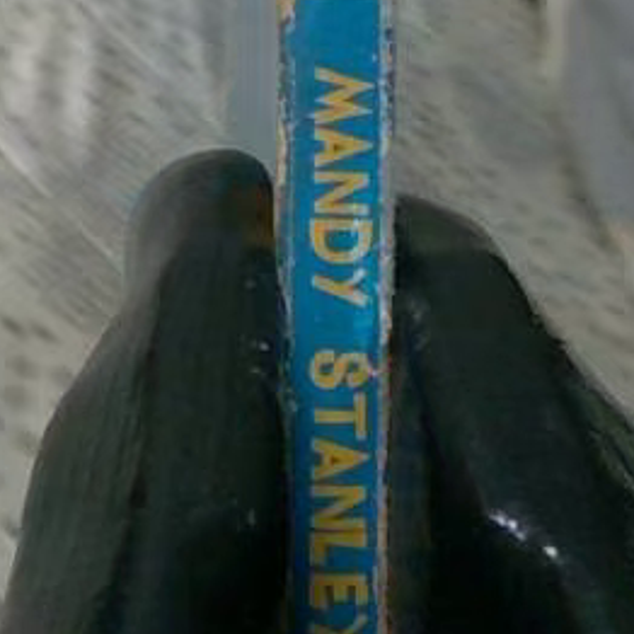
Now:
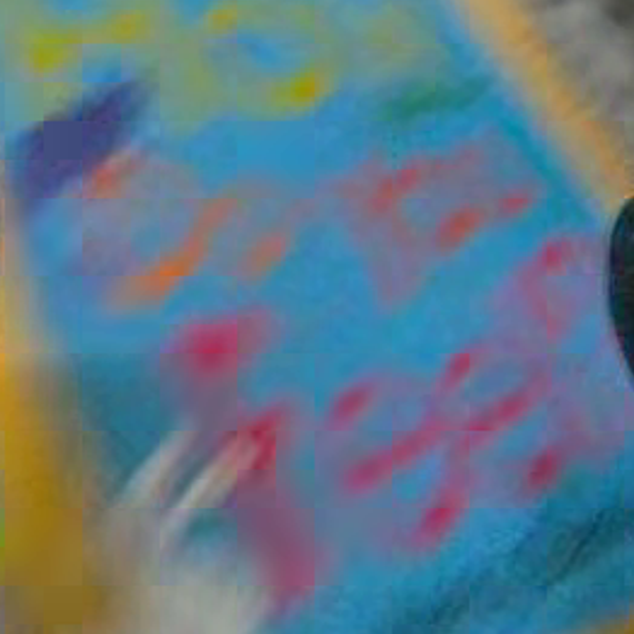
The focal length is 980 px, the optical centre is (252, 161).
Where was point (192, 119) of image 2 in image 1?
hidden
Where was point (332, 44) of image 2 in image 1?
hidden
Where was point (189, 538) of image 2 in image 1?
out of view
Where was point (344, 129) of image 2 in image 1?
hidden
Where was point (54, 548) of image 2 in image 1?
out of view
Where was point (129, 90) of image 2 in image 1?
hidden
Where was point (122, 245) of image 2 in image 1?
hidden
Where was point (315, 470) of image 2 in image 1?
out of view
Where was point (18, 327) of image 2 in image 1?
out of view
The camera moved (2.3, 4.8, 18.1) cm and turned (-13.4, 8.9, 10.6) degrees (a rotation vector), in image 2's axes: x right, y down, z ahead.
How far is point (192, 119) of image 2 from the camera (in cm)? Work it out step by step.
Match in image 1: hidden, so can't triangulate
Estimated depth ≈ 18.5 cm
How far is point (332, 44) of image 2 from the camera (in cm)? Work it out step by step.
Match in image 1: hidden, so can't triangulate
Estimated depth ≈ 21.3 cm
